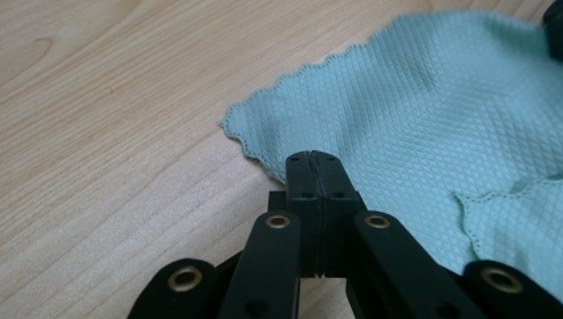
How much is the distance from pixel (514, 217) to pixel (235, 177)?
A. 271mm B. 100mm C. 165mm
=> B
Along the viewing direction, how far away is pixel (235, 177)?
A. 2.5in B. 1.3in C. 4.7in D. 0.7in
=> C
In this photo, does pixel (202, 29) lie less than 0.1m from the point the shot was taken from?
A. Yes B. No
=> B
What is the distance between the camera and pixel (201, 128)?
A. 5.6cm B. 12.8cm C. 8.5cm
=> B
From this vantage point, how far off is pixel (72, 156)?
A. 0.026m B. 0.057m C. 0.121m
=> C
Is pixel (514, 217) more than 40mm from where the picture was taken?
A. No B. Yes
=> B
